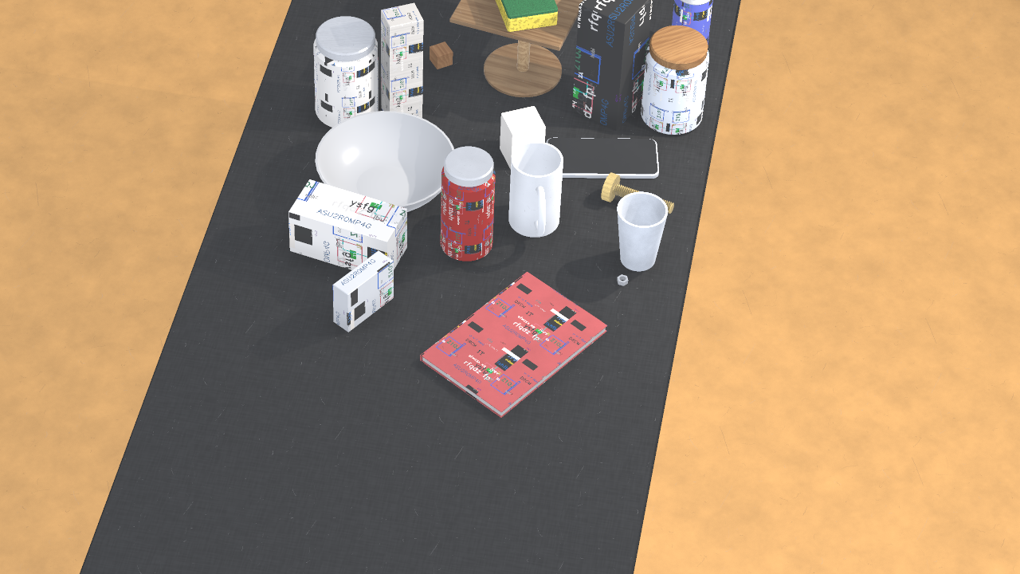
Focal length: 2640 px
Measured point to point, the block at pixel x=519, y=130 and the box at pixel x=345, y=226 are 0.30 meters apart.
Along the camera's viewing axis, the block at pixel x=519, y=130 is 3.54 meters out.
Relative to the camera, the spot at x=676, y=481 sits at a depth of 4.20 meters.
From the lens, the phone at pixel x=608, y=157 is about 3.59 meters away.
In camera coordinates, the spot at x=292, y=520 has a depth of 3.15 meters.
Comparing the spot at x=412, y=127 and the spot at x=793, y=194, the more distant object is the spot at x=793, y=194.
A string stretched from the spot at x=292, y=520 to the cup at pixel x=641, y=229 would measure 0.60 meters.
